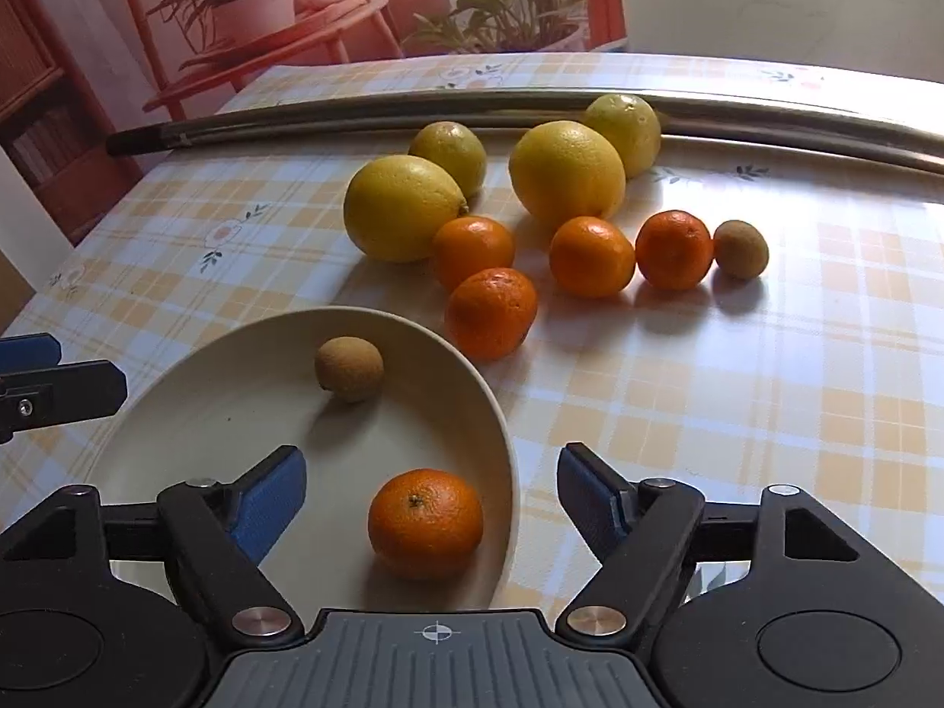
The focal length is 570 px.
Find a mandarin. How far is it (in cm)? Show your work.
Location: (424, 522)
Edge pixels: (367, 521), (484, 526)
Apparent span = √((484 - 367)² + (526 - 521)²) = 117 px
Actual span ≈ 3.8 cm
Depth = focal length · actual span / apparent span = 570 · 3.8 / 117 = 18.5 cm
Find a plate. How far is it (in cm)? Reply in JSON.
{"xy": [152, 398], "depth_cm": 26.4}
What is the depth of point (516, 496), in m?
0.178
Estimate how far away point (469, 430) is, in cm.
21.3
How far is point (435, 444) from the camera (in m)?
0.224
